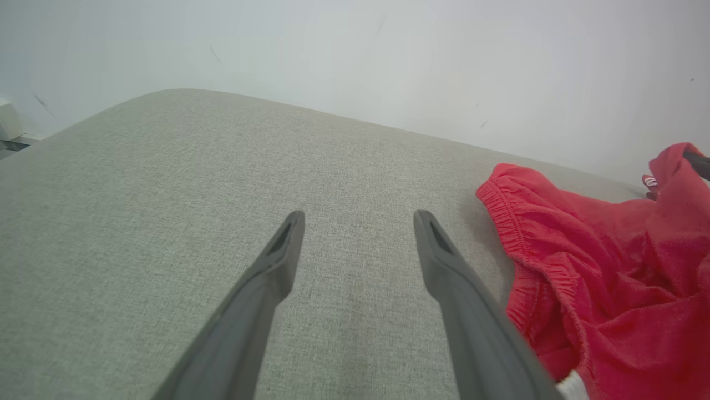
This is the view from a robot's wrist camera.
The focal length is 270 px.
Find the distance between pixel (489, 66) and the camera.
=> 52.3 cm
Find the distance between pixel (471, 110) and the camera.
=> 57.3 cm
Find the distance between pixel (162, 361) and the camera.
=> 13.1 cm
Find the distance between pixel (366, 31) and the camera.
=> 50.0 cm
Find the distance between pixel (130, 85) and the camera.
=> 56.3 cm
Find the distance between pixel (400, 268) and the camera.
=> 19.7 cm
